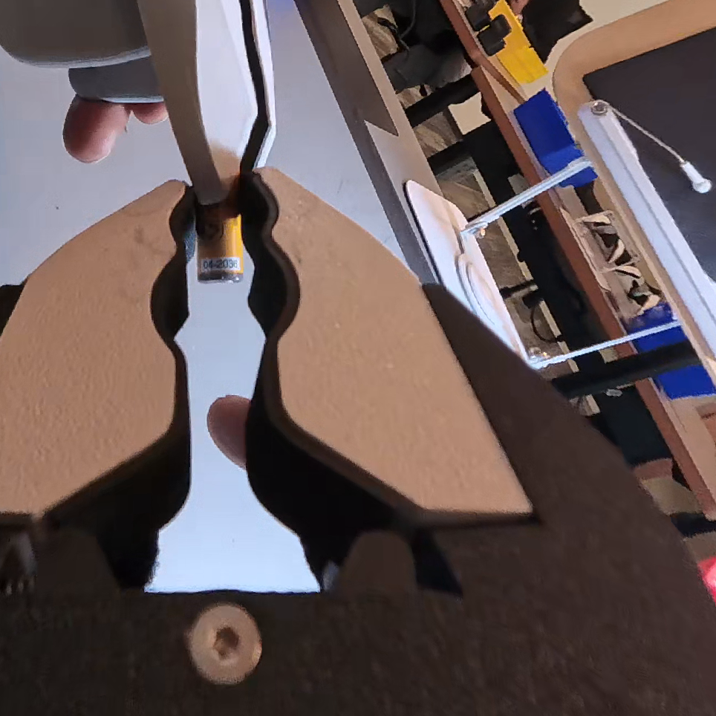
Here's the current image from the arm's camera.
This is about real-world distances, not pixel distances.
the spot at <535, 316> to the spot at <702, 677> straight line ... 303 centimetres
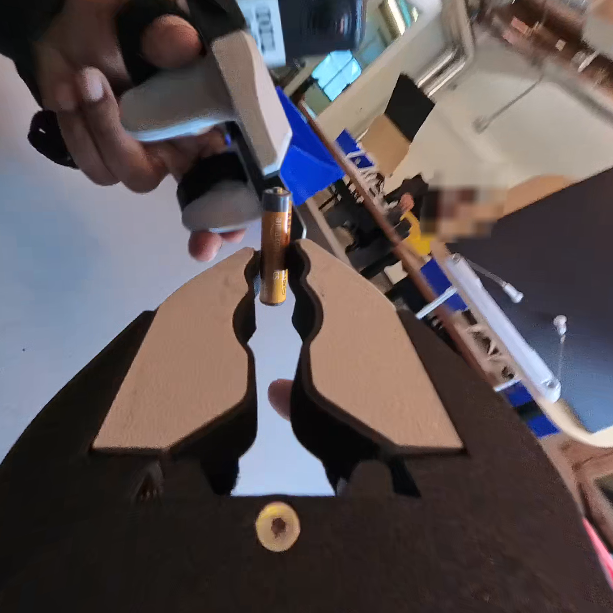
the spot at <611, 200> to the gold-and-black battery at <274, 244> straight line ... 62 centimetres
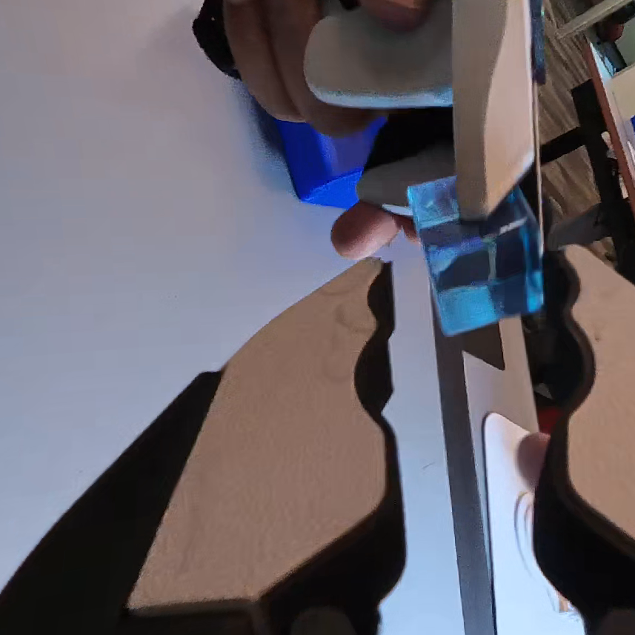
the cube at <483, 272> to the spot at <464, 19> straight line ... 6 centimetres
